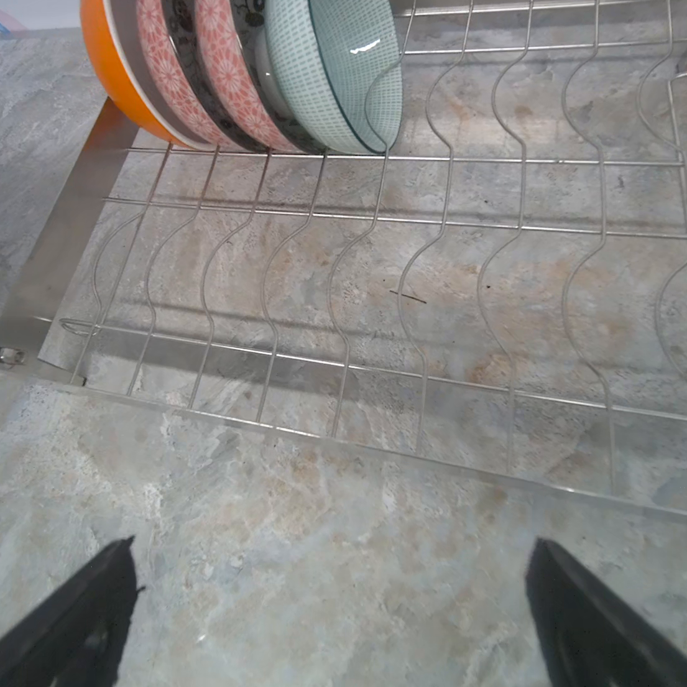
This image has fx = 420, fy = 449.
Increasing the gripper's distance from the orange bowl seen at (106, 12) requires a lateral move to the right.
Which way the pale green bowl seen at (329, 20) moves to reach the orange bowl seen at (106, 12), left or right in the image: left.
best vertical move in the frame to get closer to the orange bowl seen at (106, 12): up
